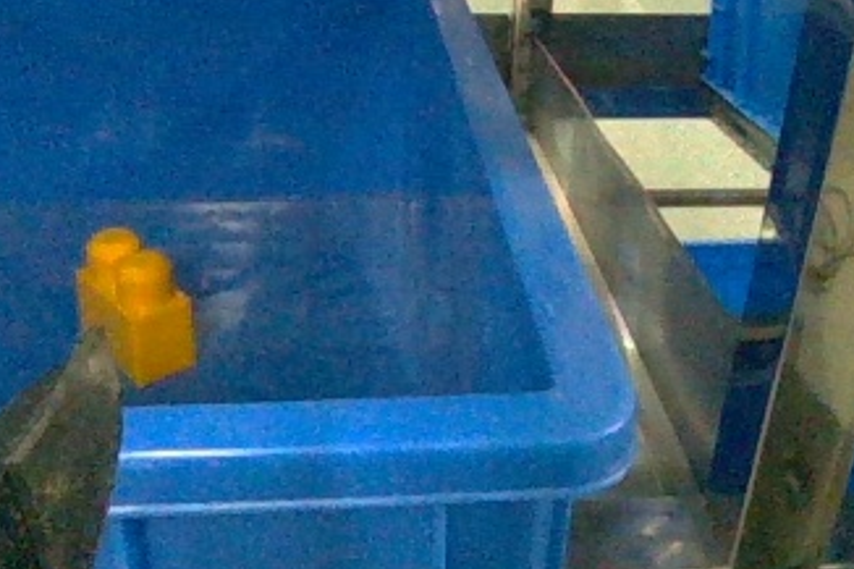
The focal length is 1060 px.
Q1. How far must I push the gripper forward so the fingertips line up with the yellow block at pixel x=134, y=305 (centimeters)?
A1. 31.8 centimeters.

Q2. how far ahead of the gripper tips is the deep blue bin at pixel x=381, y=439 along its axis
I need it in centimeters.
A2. 7.6 centimeters.

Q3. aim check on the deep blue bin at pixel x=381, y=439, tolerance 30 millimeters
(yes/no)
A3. No.

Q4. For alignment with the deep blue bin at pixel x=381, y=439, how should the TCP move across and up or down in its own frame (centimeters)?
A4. 2.1 centimeters to the left / 8.1 centimeters down.

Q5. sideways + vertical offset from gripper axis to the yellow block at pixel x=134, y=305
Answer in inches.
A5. 6.0 inches to the left / 9.4 inches down.

